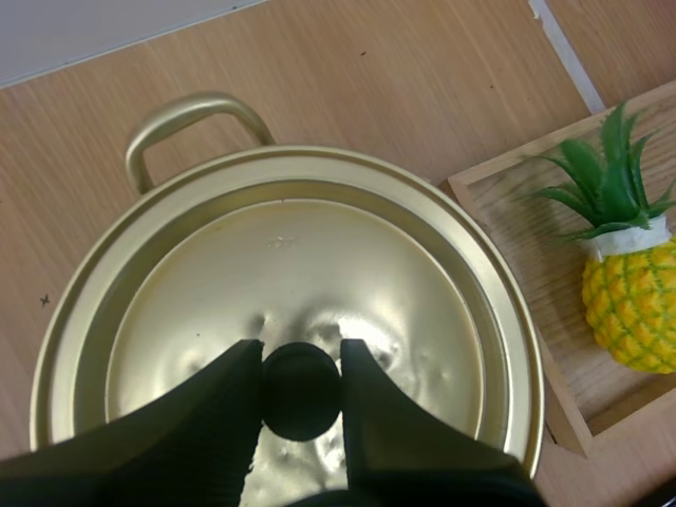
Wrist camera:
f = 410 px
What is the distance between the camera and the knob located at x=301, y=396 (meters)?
0.117
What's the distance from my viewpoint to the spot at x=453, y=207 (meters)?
0.162
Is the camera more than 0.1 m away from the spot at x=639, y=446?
Yes.
